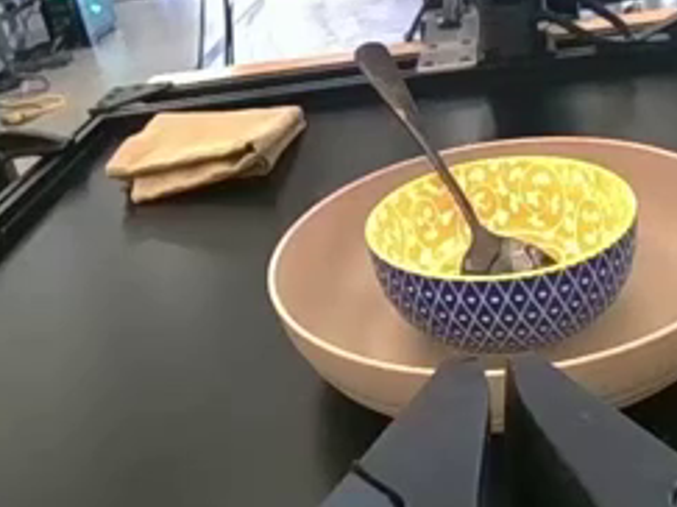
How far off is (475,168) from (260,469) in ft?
0.609

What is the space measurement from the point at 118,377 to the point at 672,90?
17.14 inches

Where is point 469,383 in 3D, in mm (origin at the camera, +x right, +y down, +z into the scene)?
(14, 14, 95)

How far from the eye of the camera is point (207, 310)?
1.637 feet

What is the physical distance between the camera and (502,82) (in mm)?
732

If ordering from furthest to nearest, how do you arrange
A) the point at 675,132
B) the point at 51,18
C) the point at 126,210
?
the point at 51,18 → the point at 126,210 → the point at 675,132

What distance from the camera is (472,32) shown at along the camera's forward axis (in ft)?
2.659

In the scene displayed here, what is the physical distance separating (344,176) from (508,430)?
534mm

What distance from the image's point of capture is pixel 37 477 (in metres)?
0.402

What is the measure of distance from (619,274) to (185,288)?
0.255 meters

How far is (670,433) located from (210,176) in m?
0.392

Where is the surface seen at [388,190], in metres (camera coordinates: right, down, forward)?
(0.028, -0.034, 0.483)

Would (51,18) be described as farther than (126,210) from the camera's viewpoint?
Yes

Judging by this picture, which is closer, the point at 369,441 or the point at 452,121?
the point at 369,441

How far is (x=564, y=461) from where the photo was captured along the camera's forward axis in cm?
7.7

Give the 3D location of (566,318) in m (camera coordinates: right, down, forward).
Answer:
(0.097, 0.028, 0.374)

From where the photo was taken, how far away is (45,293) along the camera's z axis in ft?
1.831

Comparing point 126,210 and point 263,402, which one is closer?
point 263,402

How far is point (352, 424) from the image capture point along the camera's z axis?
38.6 cm

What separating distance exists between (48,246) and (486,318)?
36.0 cm

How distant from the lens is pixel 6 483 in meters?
0.405

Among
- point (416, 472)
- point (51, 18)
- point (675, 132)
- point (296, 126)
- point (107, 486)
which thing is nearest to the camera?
point (416, 472)

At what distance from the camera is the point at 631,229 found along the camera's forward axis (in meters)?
0.377
